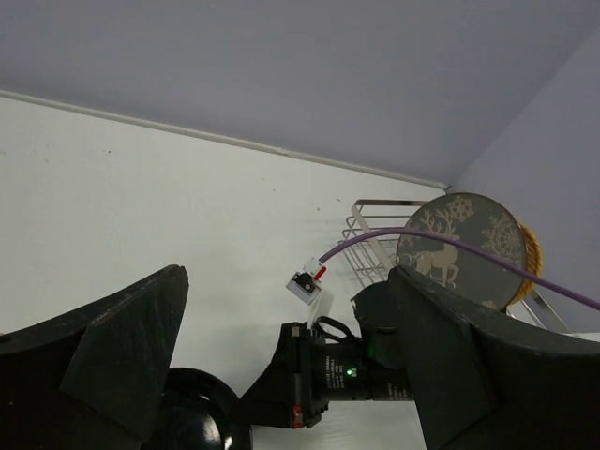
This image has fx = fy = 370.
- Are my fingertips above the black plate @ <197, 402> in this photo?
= yes
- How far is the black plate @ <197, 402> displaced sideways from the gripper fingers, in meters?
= 0.11 left
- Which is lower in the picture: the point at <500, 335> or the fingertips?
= the point at <500, 335>
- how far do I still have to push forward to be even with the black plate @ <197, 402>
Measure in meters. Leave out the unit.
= 0.02
